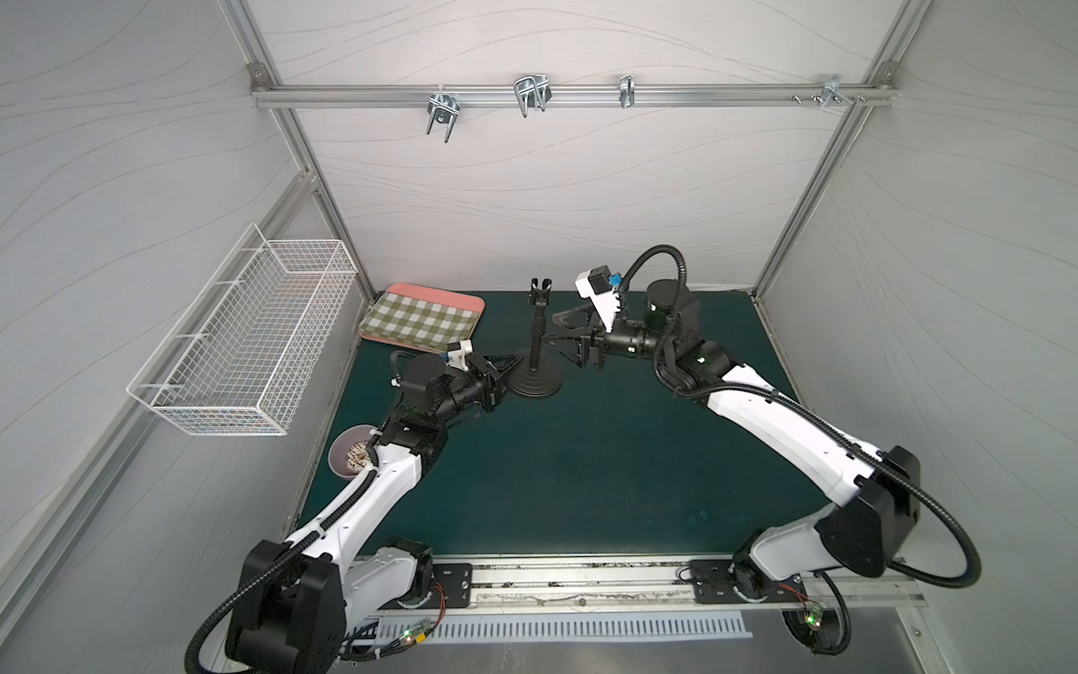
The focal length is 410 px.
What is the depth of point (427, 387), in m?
0.589
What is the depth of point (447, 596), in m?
0.746
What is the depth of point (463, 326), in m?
1.142
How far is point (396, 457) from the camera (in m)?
0.563
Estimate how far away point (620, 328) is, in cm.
65.1
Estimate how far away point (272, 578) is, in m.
0.426
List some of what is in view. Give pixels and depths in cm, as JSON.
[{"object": "black round stand base", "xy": [529, 385], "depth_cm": 72.4}, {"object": "aluminium base rail", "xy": [495, 588], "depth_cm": 76.8}, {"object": "white wire basket", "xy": [246, 353], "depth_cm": 70.4}]
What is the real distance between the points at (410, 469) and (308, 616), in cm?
19.0
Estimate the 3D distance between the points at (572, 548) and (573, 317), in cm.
46.2
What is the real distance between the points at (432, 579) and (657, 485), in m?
0.480
